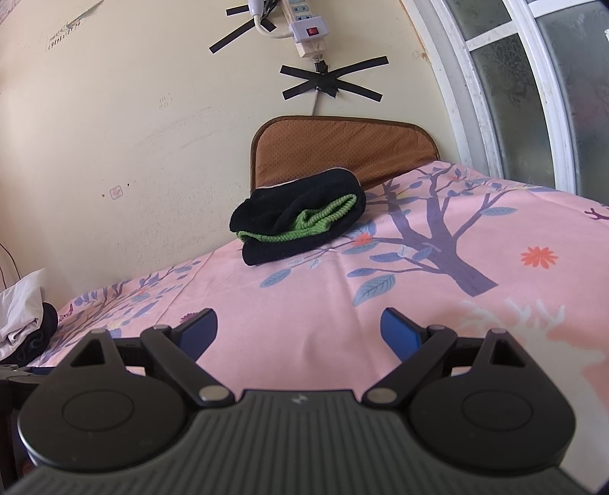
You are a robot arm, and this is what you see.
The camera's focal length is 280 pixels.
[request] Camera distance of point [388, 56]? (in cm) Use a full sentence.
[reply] The distance from the camera to point [388, 56] comes out to 46 cm.
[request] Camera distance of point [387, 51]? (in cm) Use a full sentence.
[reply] The distance from the camera to point [387, 51] comes out to 46 cm.
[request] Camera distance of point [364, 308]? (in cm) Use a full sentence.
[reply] The distance from the camera to point [364, 308] comes out to 23 cm.
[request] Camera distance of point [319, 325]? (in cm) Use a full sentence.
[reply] The distance from the camera to point [319, 325] comes out to 24 cm.
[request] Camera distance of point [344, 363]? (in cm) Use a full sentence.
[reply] The distance from the camera to point [344, 363] comes out to 19 cm.
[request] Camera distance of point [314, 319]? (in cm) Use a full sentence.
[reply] The distance from the camera to point [314, 319] comes out to 25 cm.
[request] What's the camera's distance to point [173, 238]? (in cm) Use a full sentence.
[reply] The distance between the lens and point [173, 238] is 56 cm.
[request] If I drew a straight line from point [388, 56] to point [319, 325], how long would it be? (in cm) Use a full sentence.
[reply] The real-world distance between point [388, 56] and point [319, 325] is approximately 53 cm.
